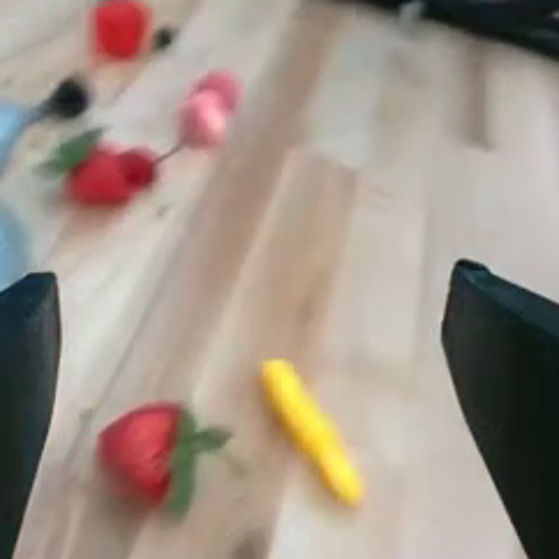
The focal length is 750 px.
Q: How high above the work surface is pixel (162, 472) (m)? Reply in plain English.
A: Pixel (162, 472) is 0.022m above the work surface.
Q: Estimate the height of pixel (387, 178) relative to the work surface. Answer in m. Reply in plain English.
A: Measured up from the work surface, pixel (387, 178) is at 0.000m.
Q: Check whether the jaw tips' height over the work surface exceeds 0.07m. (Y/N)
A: Y
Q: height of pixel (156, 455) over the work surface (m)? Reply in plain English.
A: Pixel (156, 455) is 0.026m above the work surface.
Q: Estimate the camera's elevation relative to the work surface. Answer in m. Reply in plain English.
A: The lens's height over the work surface is 0.247m.
